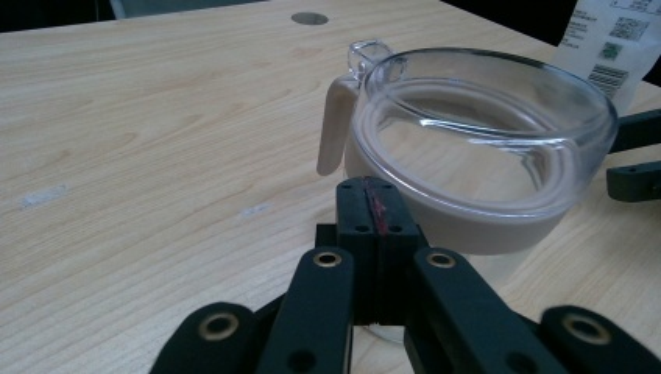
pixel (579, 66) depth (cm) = 30.2
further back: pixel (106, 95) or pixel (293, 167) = pixel (106, 95)
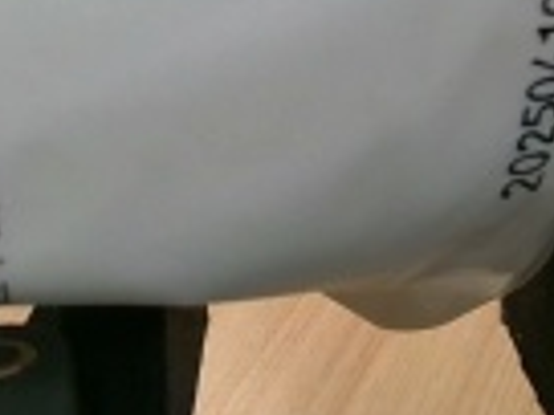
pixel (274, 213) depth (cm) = 6.5
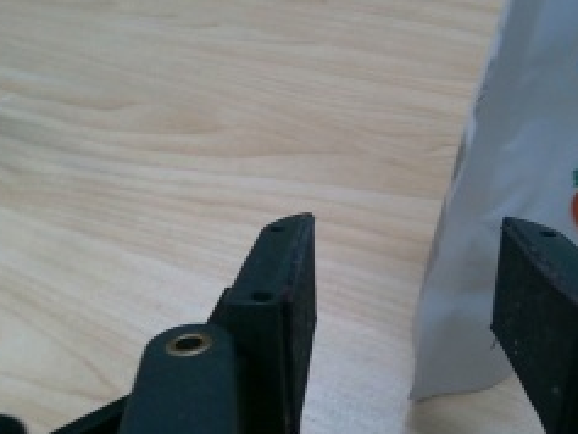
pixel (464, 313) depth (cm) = 11.5
